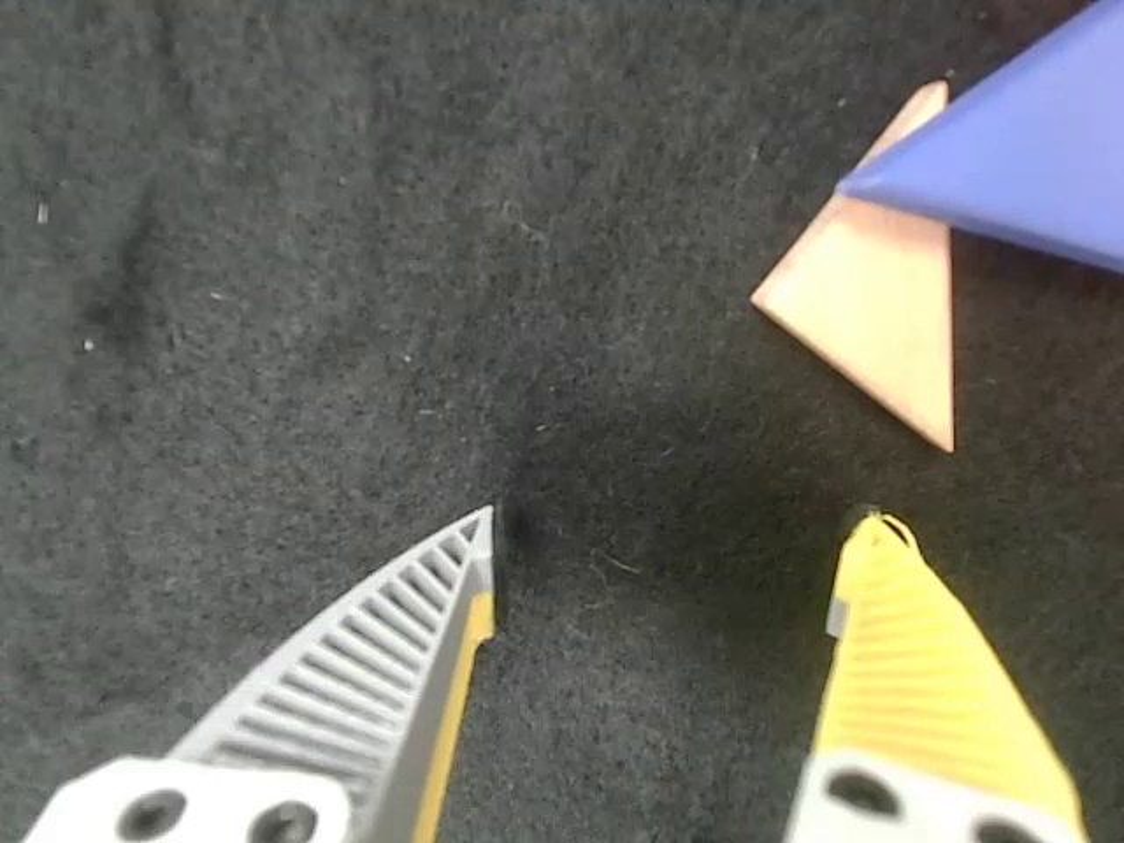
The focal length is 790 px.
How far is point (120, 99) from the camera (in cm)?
11.2
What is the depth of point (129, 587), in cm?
13.5
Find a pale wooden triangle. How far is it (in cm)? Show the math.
Pixel: (887, 325)
Opposite edges: (848, 376), (947, 251)
Apparent span = √((947 − 848)² + (376 − 251)²) = 159 px
Physical span ≈ 2.1 cm
Depth = focal length × physical span ÷ apparent span = 790 × 2.1 ÷ 159 = 10.4 cm
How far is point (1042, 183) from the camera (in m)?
0.101
